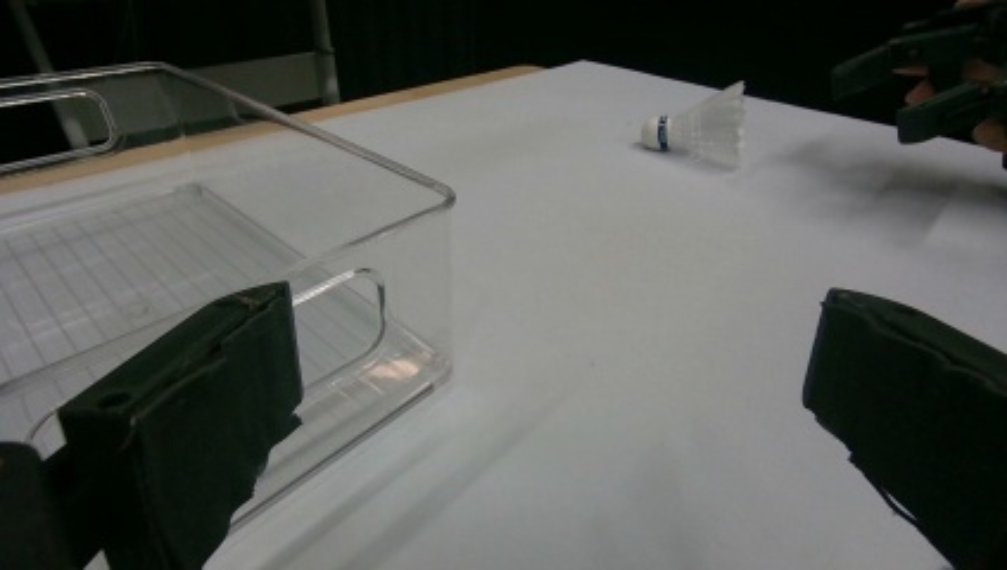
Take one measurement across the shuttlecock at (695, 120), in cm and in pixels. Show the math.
True size ≈ 6.7 cm
Edge pixels: (653, 117), (741, 125)
Size in the image = √((741 - 653)² + (125 - 117)²) = 88 px
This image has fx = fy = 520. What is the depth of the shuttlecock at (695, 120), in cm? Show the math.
Distance = focal length × true size / size in the image = 520 × 6.7 / 88 = 39.6 cm
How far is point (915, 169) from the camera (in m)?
0.420
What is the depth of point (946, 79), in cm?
35.0
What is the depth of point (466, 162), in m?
0.385
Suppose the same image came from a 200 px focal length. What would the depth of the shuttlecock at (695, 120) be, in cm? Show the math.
Distance = focal length × true size / size in the image = 200 × 6.7 / 88 = 15.2 cm
